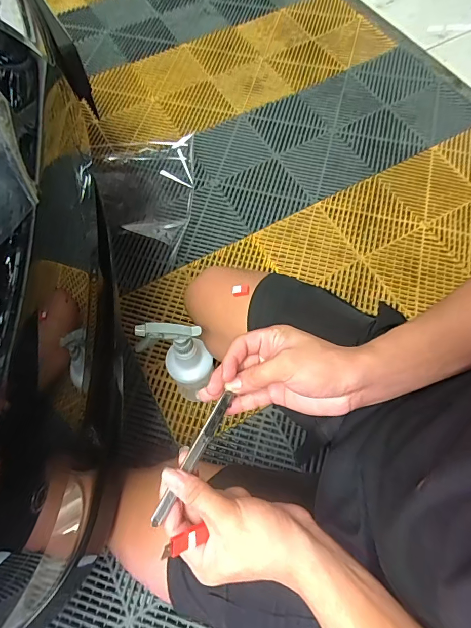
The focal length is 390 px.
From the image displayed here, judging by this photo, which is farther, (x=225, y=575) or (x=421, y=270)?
(x=421, y=270)

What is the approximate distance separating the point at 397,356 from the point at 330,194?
0.783 m

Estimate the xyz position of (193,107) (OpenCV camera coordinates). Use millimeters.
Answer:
(-129, -626, 1185)

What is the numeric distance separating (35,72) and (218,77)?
96.8 centimetres

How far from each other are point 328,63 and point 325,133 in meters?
0.302

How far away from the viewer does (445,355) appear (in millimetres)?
356

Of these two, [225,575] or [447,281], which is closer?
[225,575]

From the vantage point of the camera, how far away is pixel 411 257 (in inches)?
37.58

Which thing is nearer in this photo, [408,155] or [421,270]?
[421,270]

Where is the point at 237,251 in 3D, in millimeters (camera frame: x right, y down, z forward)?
(4, -155, 974)

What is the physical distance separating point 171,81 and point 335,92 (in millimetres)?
504

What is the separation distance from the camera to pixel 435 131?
3.620 feet

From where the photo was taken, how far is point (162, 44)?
131.7cm

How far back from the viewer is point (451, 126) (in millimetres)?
1110

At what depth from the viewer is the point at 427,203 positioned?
101.8cm

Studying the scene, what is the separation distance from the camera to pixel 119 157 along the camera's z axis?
1.092 m

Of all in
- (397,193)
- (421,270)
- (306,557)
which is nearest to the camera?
(306,557)

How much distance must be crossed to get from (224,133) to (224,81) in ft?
0.752

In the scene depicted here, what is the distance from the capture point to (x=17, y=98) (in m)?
0.380

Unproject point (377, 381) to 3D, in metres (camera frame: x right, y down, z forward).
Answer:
(0.126, 0.061, 0.348)

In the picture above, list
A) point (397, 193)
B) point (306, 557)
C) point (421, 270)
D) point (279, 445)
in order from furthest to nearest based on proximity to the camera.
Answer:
point (397, 193) > point (421, 270) > point (279, 445) > point (306, 557)

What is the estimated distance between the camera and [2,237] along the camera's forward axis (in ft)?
0.950

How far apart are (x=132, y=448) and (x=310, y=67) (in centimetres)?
124.1
